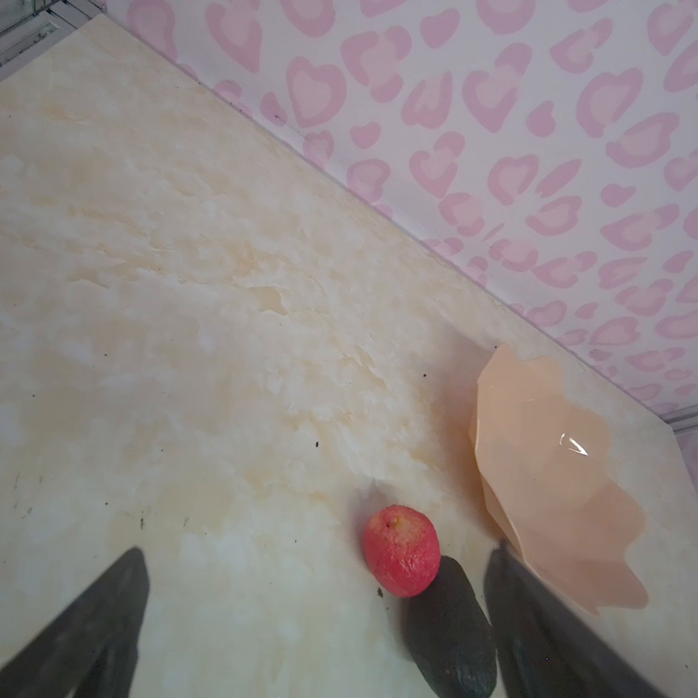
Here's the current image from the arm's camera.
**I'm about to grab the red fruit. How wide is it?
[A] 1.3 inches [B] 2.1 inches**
B

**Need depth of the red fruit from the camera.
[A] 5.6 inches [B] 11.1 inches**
B

